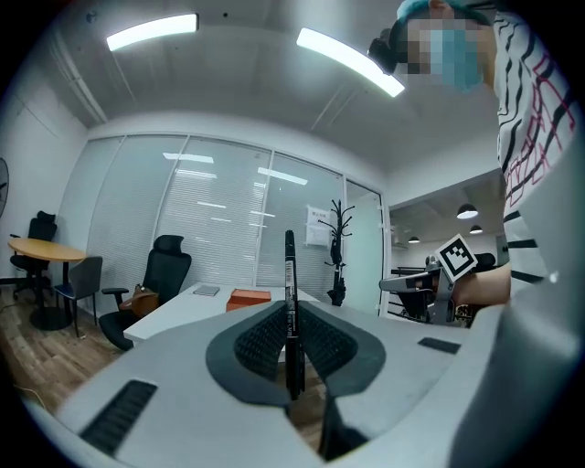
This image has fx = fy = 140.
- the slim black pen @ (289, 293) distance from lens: 0.4 feet
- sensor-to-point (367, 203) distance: 7.3 feet
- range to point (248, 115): 5.3 feet
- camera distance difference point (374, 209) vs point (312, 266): 2.1 feet
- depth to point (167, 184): 3.8 feet
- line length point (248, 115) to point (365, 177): 7.1 feet
